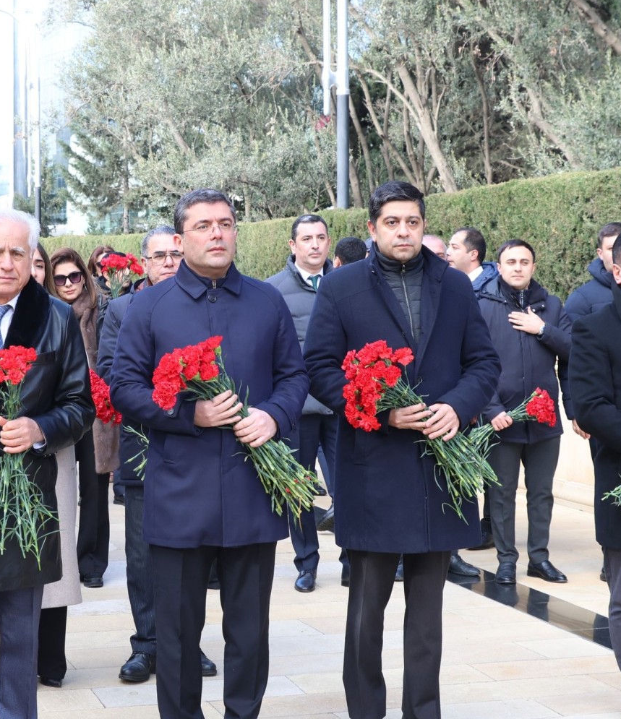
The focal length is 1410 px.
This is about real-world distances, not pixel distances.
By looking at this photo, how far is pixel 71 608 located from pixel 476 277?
3244 millimetres

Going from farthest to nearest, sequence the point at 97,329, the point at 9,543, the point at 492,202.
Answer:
the point at 492,202 → the point at 97,329 → the point at 9,543

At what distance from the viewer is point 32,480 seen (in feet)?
15.2

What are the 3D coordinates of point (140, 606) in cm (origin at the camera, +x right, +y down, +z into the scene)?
(-76, 111, 633)

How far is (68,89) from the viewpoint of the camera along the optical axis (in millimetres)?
32702

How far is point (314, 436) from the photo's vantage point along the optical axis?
8.17m

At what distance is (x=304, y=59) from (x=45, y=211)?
93.9 ft

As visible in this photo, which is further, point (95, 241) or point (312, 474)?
point (95, 241)

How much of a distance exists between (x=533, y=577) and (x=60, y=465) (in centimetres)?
375

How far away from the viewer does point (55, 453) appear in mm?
4708

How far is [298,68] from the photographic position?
2480 centimetres

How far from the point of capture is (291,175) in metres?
25.5

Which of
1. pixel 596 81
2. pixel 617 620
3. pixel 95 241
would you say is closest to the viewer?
pixel 617 620

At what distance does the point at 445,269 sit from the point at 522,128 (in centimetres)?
1575

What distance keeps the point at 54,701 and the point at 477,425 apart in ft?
10.3

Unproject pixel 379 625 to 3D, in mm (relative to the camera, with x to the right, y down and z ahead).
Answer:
(252, 967, 5136)

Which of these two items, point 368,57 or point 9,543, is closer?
point 9,543

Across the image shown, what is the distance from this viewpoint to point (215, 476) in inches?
186

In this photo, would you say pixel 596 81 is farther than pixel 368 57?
No

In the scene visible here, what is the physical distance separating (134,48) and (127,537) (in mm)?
21718

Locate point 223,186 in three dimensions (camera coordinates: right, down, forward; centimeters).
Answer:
(-159, -318, 2584)

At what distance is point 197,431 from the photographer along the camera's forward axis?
4712 millimetres

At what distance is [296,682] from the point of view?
20.3 ft
